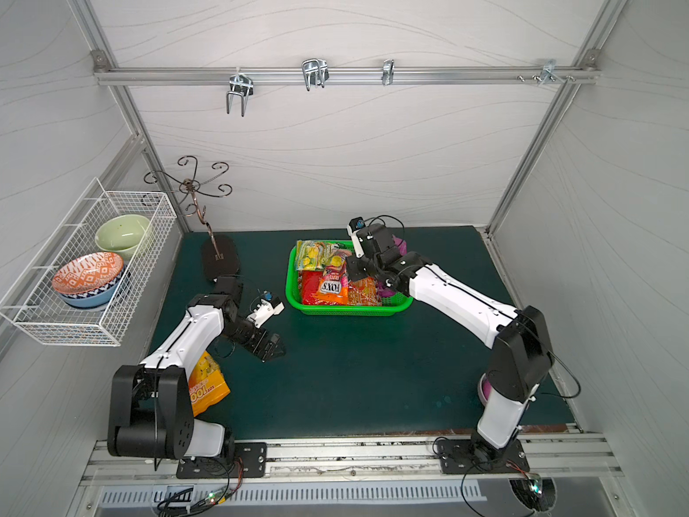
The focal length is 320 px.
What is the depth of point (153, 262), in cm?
72.3
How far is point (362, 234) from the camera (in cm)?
67.7
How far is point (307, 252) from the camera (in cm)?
101.7
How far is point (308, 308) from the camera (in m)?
0.916
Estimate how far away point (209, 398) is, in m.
0.796
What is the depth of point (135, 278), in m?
0.654
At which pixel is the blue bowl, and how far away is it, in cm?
(100, 296), 58.2 cm
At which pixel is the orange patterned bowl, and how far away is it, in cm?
(85, 273), 64.8 cm
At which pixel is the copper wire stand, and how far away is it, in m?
(188, 186), 0.904 m
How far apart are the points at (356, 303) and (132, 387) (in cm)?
62.1
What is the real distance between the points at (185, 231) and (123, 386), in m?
0.893
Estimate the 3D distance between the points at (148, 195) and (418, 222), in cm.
87.9
